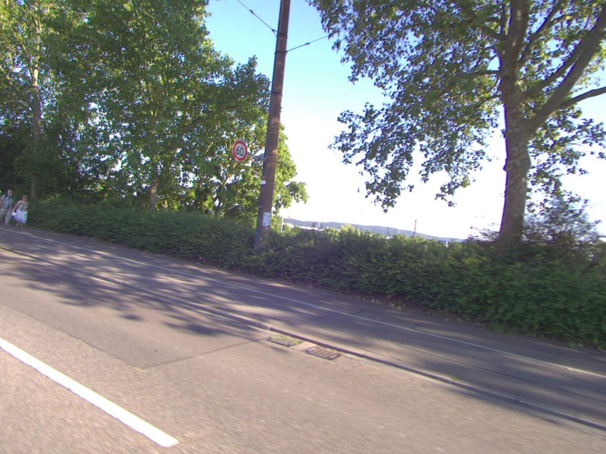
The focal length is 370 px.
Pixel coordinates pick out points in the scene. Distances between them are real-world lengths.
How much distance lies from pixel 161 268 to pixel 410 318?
712cm

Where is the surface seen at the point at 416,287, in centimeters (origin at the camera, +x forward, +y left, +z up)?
(907, -279, -143)

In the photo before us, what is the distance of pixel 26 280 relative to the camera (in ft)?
24.2

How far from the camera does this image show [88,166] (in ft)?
67.3

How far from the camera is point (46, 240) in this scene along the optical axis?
14.3 m

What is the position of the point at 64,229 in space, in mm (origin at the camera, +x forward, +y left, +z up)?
(17272, 10874, -136)

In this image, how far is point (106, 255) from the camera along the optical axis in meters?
12.2

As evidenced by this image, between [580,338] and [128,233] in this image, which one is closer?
[580,338]

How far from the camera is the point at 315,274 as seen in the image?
1047cm

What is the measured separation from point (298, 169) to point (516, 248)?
21930 millimetres

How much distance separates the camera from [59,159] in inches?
825

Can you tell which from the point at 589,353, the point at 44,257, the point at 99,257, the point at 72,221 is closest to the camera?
the point at 589,353

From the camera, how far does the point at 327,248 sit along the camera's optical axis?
10669 mm

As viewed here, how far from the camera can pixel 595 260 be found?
349 inches

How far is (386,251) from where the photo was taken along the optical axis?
9.92 m

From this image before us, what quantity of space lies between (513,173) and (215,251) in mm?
9033

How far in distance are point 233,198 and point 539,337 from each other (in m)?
16.2

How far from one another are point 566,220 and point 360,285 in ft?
16.1

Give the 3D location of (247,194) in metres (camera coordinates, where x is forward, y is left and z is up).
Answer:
(27.50, 4.01, 2.30)

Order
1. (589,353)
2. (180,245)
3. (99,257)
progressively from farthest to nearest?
1. (180,245)
2. (99,257)
3. (589,353)

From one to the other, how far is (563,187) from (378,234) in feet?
20.9

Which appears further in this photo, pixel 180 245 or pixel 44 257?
pixel 180 245

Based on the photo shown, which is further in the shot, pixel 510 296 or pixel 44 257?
pixel 44 257
